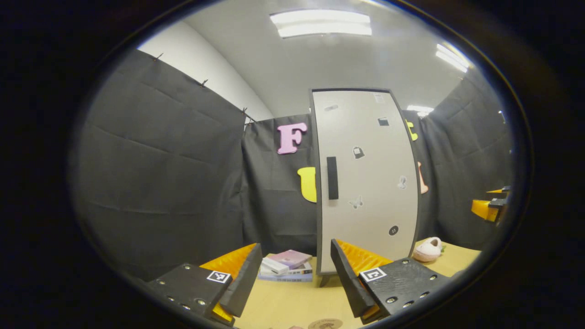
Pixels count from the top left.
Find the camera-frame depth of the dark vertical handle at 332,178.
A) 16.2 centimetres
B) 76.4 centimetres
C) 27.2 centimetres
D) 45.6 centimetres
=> D) 45.6 centimetres
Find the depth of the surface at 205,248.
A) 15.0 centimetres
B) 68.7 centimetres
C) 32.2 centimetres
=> B) 68.7 centimetres
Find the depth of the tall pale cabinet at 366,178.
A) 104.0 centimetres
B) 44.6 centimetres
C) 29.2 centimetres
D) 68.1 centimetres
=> B) 44.6 centimetres
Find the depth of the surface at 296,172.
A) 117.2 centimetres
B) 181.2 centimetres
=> A) 117.2 centimetres
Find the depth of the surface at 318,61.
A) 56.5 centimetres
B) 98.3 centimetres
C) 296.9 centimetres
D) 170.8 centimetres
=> D) 170.8 centimetres
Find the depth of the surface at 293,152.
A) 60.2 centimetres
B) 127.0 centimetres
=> B) 127.0 centimetres
